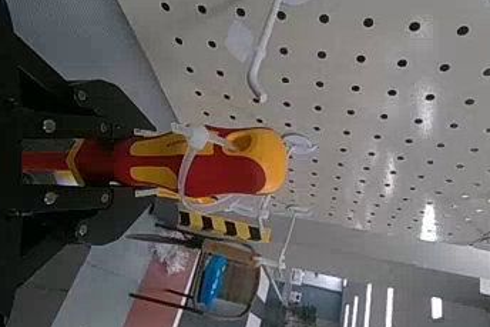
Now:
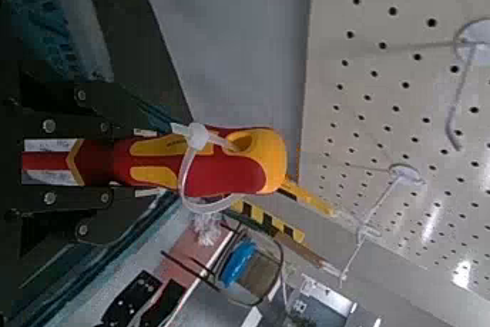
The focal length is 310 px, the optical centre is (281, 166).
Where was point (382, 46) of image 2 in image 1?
[202, 10]
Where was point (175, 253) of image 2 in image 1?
[146, 290]
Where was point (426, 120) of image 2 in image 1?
[285, 80]
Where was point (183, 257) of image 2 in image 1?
[156, 292]
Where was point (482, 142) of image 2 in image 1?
[346, 87]
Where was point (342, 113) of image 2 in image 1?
[207, 97]
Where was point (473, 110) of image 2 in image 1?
[321, 56]
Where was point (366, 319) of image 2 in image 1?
[359, 287]
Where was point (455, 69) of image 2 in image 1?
[281, 15]
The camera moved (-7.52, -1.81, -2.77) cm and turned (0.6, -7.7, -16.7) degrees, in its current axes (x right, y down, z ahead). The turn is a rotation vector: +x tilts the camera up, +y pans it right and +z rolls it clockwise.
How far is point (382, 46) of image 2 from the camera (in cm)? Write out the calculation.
In image 1: (202, 10)
Lens distortion: small
Without the rotation = (202, 10) rotated by (-0.6, 7.7, 16.7) degrees = (291, 6)
Disparity in x = 291 - 382 = -91 px
Pixels from centre = 291 - 281 = 10 px
Depth = (focal length × move right - pixels from centre × move ahead) / disparity = (310 × (-7.52) - 10 × (-2.77)) / (-91) = (-2331.2 - (-27.7)) / (-91) = -2303.5 / (-91) = 25.3 cm
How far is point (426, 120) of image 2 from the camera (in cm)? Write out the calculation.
In image 1: (285, 80)
Lens distortion: small
Without the rotation = (285, 80) rotated by (-0.6, 7.7, 16.7) degrees = (351, 93)
Disparity in x = 351 - 426 = -75 px
Pixels from centre = 351 - 281 = 70 px
Depth = (focal length × move right - pixels from centre × move ahead) / disparity = (310 × (-7.52) - 70 × (-2.77)) / (-75) = (-2331.2 - (-193.9)) / (-75) = -2137.3 / (-75) = 28.5 cm
